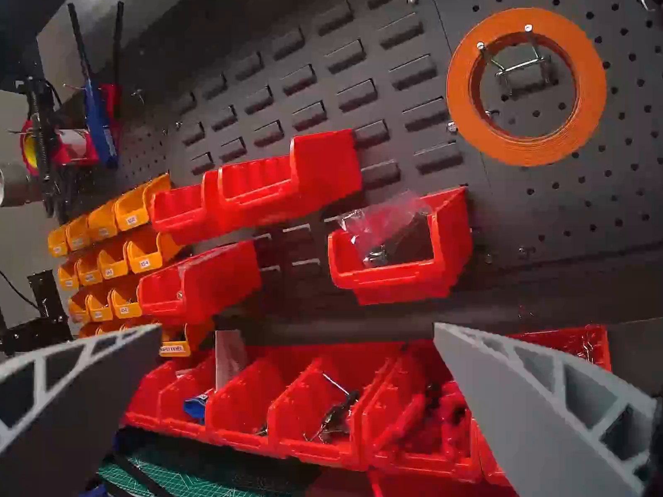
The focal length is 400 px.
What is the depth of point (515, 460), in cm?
7.7
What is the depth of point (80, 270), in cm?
80.8
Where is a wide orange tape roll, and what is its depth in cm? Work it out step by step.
Pixel: (510, 28)
Edges: (447, 87), (606, 87)
Size in the image = 606 - 447 = 159 px
True size: about 11.4 cm
Depth = focal length * true size / size in the image = 400 * 11.4 / 159 = 28.7 cm
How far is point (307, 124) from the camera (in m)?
0.54
